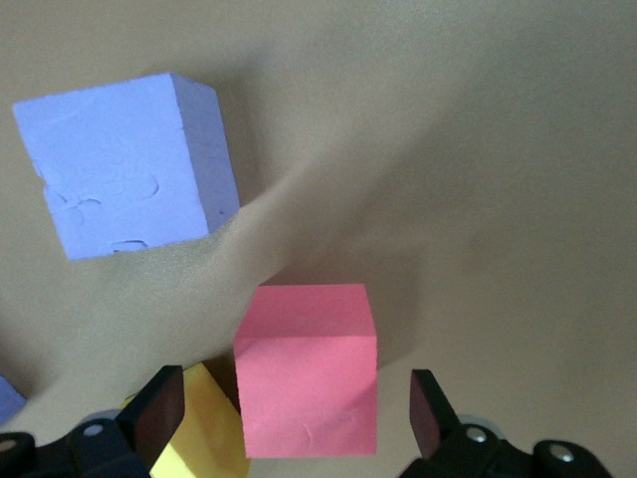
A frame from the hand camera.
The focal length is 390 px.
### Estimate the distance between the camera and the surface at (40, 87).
18.9 centimeters

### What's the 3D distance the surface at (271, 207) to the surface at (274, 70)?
6.7 centimeters

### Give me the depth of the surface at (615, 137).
19.3 centimeters

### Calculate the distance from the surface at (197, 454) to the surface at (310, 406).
6.8 centimeters

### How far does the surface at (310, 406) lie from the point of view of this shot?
16.8 centimeters

